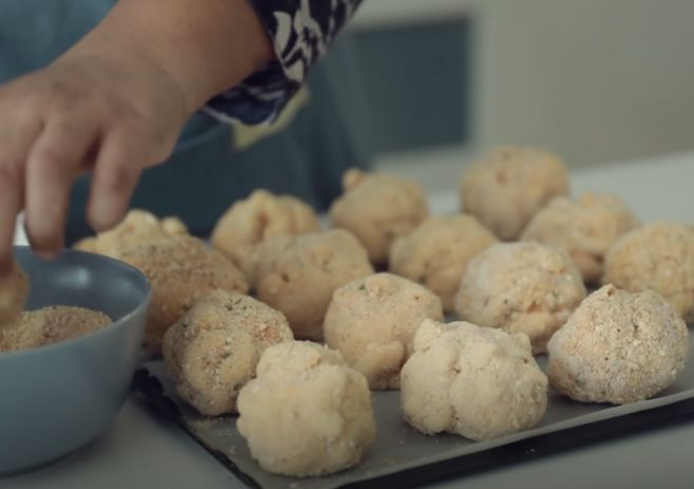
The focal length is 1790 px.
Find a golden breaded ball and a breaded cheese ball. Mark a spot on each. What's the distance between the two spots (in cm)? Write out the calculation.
Golden breaded ball: pixel (618, 348), depth ~ 78.7 cm
Breaded cheese ball: pixel (471, 381), depth ~ 75.7 cm
Difference in the image plane ~ 6.8 cm
Depth difference = 78.7 - 75.7 = 3.0 cm
Total distance = sqrt(difference in the image plane**2 + depth difference**2) = sqrt(6.8**2 + 3.0**2) = 7.4 cm
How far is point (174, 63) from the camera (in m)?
0.837
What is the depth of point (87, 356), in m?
0.729
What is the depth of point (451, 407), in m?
0.757
